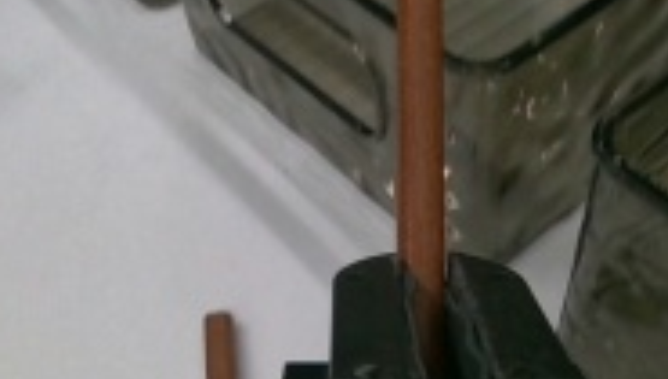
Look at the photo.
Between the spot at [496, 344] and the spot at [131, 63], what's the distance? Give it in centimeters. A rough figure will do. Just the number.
24
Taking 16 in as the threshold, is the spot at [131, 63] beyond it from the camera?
No
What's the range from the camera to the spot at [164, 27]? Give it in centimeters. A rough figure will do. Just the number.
31
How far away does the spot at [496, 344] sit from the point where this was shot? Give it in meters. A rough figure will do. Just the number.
0.08
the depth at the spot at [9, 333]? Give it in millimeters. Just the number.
224
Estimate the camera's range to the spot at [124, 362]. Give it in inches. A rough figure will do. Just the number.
8
